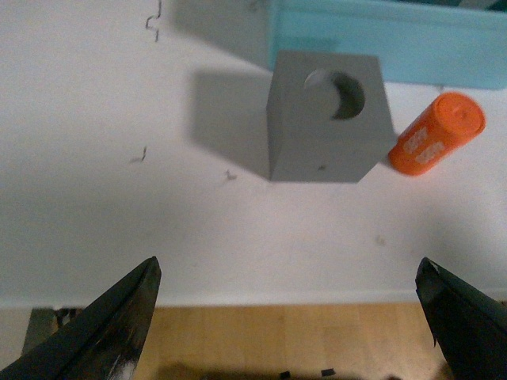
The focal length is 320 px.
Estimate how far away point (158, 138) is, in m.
0.321
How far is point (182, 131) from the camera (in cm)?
32.6
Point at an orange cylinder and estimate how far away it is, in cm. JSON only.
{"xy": [453, 119], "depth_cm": 26.0}
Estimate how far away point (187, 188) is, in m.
0.303
